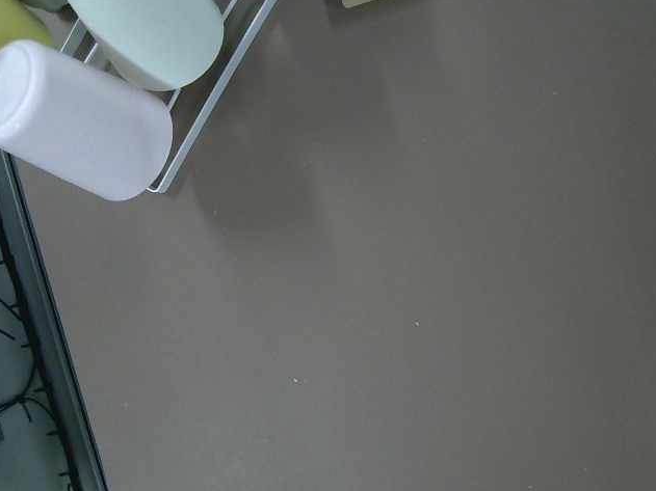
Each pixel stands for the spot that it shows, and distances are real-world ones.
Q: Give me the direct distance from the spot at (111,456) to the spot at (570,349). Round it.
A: about 39 centimeters
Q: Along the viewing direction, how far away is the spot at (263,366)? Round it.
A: about 40 centimeters
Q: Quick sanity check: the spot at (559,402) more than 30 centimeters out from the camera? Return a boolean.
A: true
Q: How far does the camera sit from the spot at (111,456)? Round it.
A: about 42 centimeters
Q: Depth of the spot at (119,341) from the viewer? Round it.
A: about 42 centimeters
